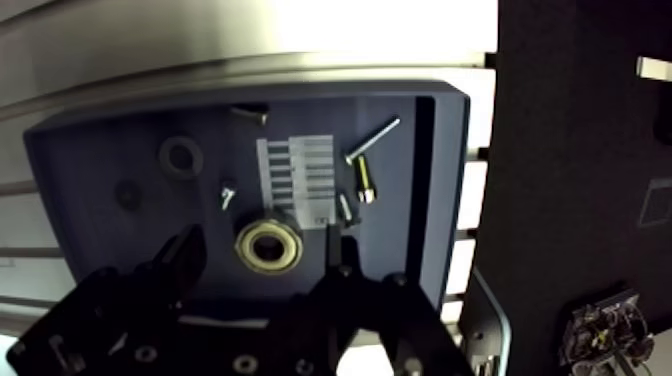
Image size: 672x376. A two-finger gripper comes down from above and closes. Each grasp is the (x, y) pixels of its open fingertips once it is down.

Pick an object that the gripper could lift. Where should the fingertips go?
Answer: [[218, 230], [321, 250]]

